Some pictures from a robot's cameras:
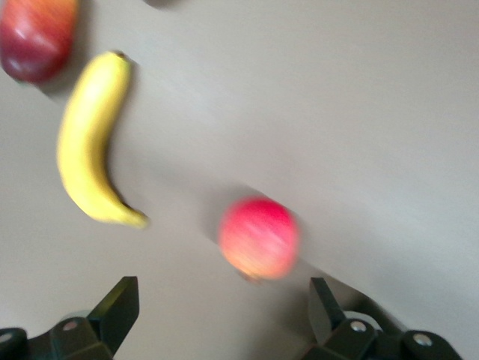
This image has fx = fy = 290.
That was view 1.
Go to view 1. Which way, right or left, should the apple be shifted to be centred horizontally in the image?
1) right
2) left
1
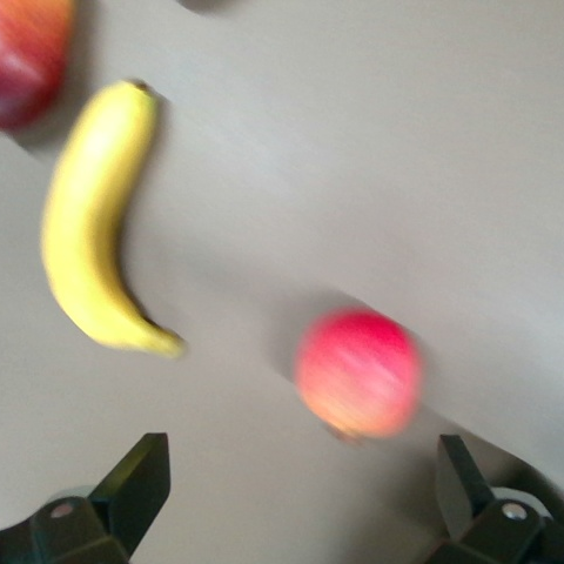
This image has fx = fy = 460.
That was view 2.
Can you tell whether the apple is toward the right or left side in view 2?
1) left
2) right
1
